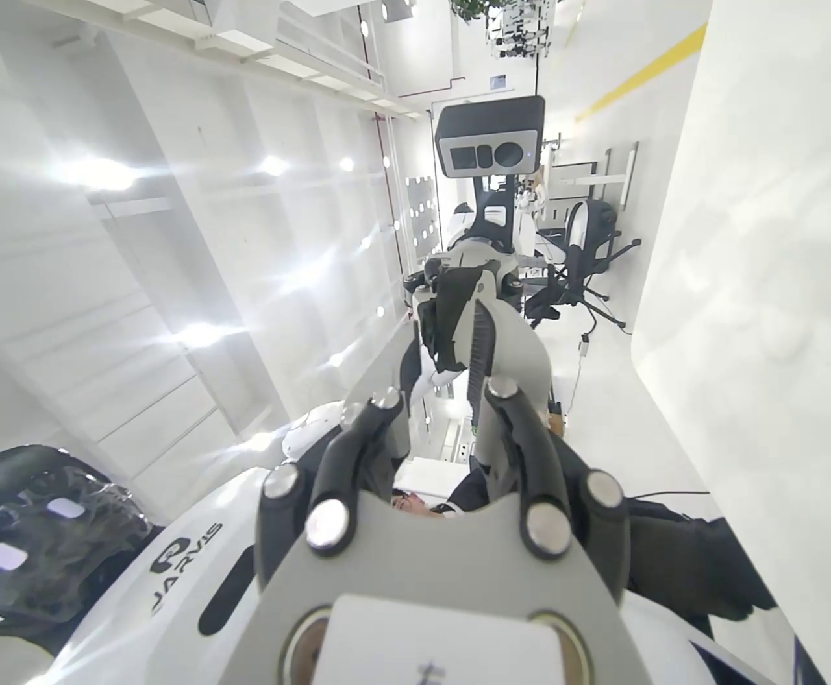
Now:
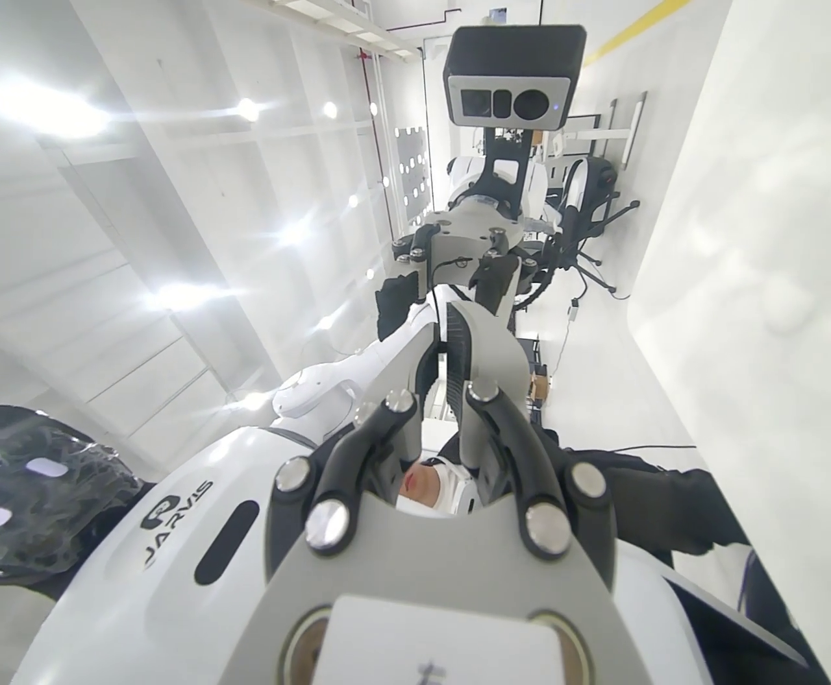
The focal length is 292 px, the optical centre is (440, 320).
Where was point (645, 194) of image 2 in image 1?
[646, 232]
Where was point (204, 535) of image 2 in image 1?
[210, 581]
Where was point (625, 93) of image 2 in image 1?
[618, 143]
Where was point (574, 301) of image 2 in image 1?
[584, 336]
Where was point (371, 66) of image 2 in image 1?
[385, 126]
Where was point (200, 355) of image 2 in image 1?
[211, 393]
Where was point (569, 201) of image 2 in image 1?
[571, 240]
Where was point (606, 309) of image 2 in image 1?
[616, 343]
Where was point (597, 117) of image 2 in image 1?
[594, 164]
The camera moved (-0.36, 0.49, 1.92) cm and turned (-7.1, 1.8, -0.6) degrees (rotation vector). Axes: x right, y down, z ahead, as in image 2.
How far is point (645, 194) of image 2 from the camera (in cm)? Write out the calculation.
In image 1: (646, 232)
Lens distortion: small
With the camera's turn undone = (646, 232) rotated by (7.1, -1.8, 0.6) degrees = (643, 195)
Parallax in x = 643 − 645 = -2 px, too small to triangulate
Depth ≈ 200.7 cm
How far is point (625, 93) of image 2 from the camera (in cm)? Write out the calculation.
In image 1: (618, 143)
Lens distortion: small
With the camera's turn undone = (618, 143) rotated by (7.1, -1.8, 0.6) degrees = (623, 95)
Parallax in x = 623 − 625 = -2 px, too small to triangulate
Depth ≈ 244.2 cm
